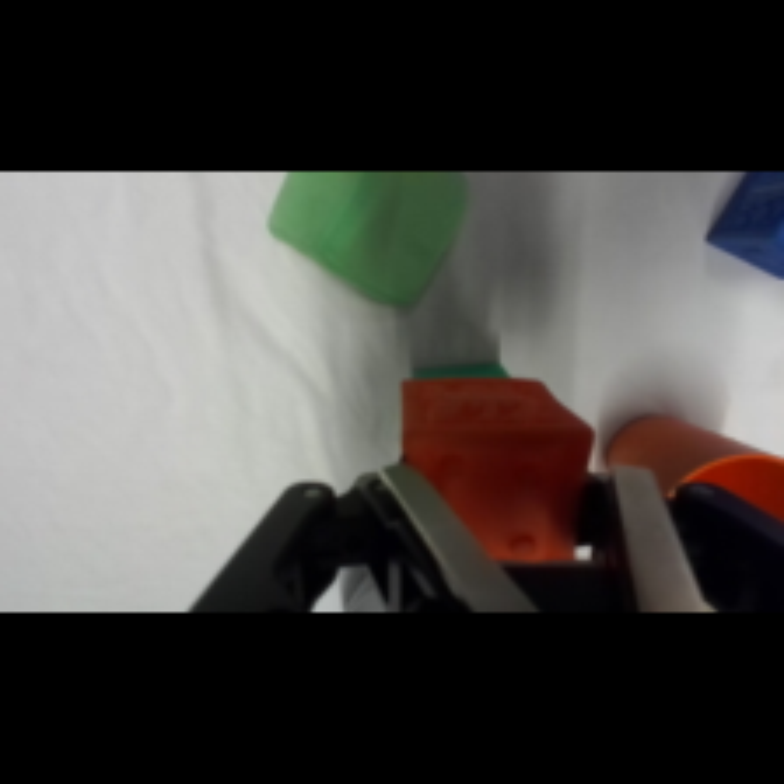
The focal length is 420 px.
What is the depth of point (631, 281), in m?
0.257
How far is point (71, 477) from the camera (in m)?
0.312
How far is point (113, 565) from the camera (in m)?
0.333
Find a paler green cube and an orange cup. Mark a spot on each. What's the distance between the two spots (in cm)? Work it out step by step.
Paler green cube: pixel (372, 229), depth ≈ 21.6 cm
Orange cup: pixel (691, 460), depth ≈ 21.6 cm
Gap across the image ≈ 20.1 cm
Depth gap = 21.6 - 21.6 = 0.0 cm
Distance = sqrt(gap across the image^2 + depth gap^2) = sqrt(20.1^2 + 0.0^2) = 20.1 cm
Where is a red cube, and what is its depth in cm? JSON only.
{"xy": [495, 460], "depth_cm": 12.4}
